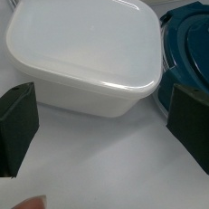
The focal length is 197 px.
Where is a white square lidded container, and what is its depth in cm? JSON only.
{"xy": [86, 51], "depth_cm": 14.9}
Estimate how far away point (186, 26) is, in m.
0.186
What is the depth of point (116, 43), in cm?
16.0
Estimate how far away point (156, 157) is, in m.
0.190
